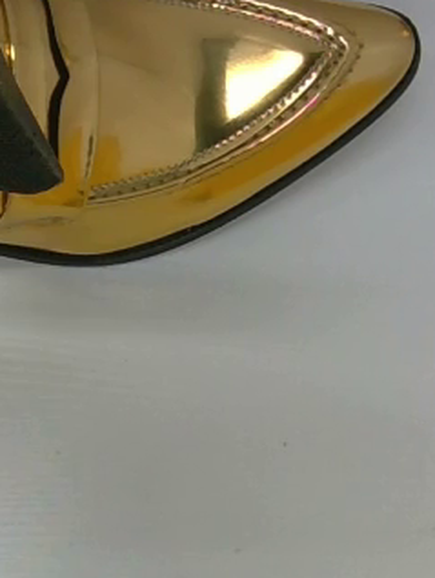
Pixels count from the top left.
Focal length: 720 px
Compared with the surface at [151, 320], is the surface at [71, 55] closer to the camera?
yes
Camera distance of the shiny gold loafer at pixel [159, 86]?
10.2 inches
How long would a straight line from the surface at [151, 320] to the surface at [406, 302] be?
4.4 inches
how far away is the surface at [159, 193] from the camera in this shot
10.5 inches
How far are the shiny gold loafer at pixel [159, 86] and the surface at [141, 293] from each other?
3.4 inches
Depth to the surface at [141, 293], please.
12.1 inches
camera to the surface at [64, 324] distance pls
11.9 inches
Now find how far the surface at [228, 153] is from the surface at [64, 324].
3.9 inches
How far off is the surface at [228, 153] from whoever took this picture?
10.6 inches
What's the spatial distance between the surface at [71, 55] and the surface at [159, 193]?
2.2 inches
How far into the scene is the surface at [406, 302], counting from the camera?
12.8 inches
